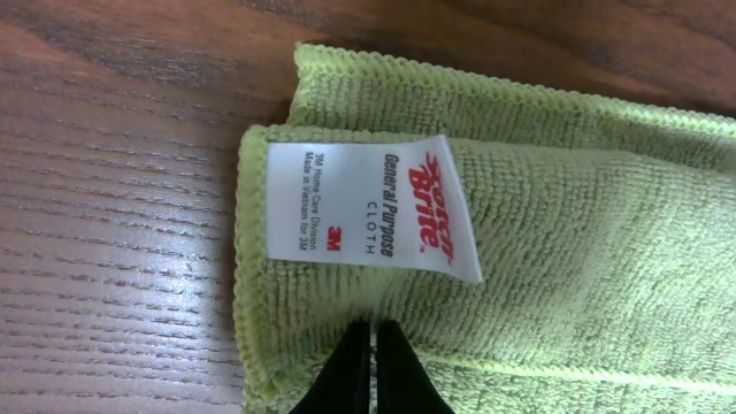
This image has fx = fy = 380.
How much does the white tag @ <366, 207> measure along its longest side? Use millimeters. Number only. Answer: 44
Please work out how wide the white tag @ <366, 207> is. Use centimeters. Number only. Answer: 2.6
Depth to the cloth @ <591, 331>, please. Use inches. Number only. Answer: 3.9
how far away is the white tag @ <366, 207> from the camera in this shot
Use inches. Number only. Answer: 3.1
